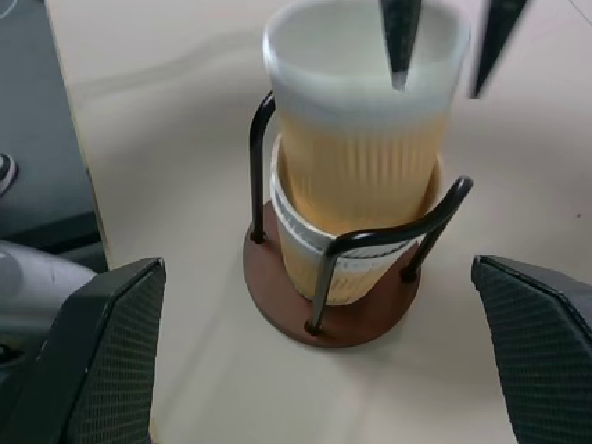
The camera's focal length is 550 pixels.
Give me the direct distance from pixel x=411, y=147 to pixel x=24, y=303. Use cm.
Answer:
~38.7 cm
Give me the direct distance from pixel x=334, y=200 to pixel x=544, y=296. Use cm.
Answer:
~12.9 cm
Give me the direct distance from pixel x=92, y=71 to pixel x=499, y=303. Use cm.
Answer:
~36.5 cm
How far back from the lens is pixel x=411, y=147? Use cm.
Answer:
~18.8 cm
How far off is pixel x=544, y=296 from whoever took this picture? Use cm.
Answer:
~8.3 cm
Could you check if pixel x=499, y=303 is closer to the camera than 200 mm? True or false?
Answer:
true
